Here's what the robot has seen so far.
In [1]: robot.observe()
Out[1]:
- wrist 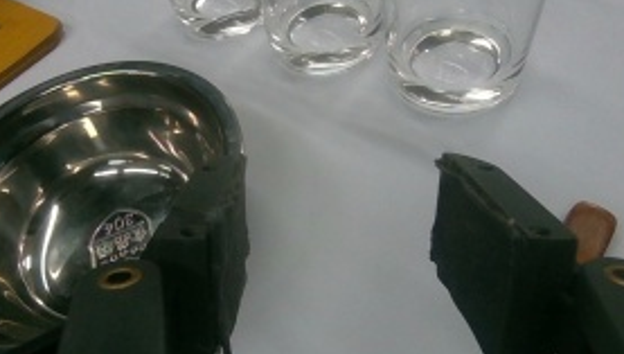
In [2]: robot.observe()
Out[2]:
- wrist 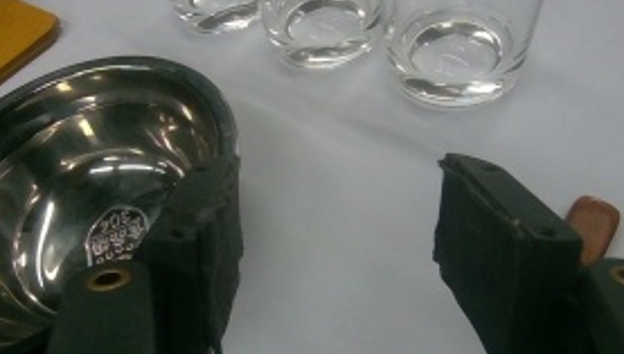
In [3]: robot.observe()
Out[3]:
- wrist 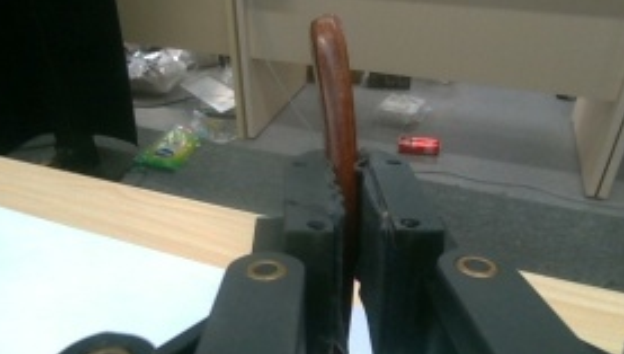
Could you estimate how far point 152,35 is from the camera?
Seen from the camera, point 152,35 lies at a depth of 179.7 cm.
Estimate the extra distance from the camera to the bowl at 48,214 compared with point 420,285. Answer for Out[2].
From the viewpoint, the bowl at 48,214 is farther than point 420,285 by approximately 3.3 cm.
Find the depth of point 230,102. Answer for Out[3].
The distance between the camera and point 230,102 comes out to 201.2 cm.
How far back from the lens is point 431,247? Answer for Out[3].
The photo places point 431,247 at a depth of 7.6 cm.
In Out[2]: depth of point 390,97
Relative to the camera, point 390,97 sits at a depth of 24.0 cm.
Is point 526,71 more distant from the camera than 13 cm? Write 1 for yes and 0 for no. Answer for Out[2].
1
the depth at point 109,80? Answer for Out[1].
Relative to the camera, point 109,80 sits at a depth of 21.7 cm.
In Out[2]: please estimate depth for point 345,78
The distance from the camera to point 345,78 is 25.3 cm.
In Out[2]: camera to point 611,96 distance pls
Point 611,96 is at a depth of 22.0 cm.
